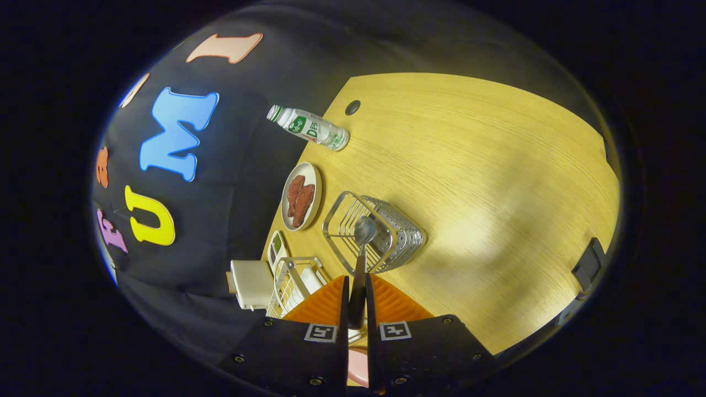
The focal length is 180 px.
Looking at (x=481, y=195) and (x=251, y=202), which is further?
(x=251, y=202)

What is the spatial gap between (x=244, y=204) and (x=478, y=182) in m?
0.737

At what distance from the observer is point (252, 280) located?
1.618ft

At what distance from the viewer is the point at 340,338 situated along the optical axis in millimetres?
62

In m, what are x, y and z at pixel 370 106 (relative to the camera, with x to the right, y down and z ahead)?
(0.032, -0.278, 0.379)

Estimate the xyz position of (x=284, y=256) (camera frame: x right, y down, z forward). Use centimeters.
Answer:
(-22.1, 17.9, 50.2)

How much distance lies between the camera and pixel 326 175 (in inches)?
17.66

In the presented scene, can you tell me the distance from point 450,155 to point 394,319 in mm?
243

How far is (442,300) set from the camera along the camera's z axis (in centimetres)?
20.0

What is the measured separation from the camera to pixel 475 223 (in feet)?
0.627

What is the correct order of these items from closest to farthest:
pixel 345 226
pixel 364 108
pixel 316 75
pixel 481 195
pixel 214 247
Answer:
pixel 481 195
pixel 345 226
pixel 364 108
pixel 316 75
pixel 214 247

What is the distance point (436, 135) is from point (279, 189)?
612mm

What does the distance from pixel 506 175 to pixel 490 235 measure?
0.088 m

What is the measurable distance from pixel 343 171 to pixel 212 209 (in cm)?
56.3

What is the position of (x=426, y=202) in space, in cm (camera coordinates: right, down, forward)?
(9.9, -0.5, 24.6)

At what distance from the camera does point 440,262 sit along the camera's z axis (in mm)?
215

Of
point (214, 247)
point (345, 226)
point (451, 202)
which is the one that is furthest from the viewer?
point (214, 247)

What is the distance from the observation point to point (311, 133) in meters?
0.347

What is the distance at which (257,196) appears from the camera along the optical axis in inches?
24.98

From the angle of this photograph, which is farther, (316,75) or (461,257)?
(316,75)

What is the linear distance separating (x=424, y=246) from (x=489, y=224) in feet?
0.320

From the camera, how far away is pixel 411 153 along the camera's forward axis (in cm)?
27.8

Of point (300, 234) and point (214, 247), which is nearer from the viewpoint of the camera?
point (300, 234)
